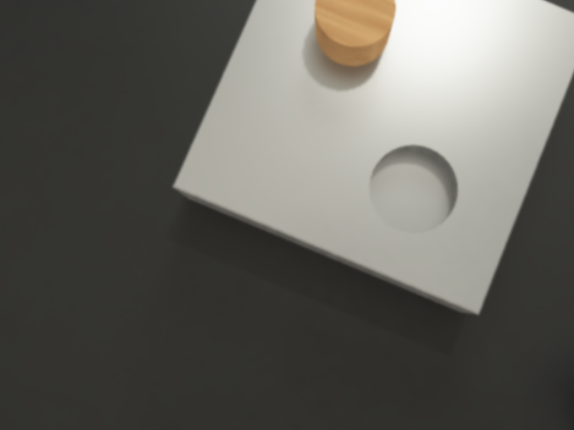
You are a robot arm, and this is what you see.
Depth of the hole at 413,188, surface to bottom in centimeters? roughly 0.8 centimetres
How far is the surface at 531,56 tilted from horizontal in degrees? roughly 0°
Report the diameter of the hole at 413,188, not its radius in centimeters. roughly 2.6 centimetres
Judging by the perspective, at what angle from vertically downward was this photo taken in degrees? roughly 7°
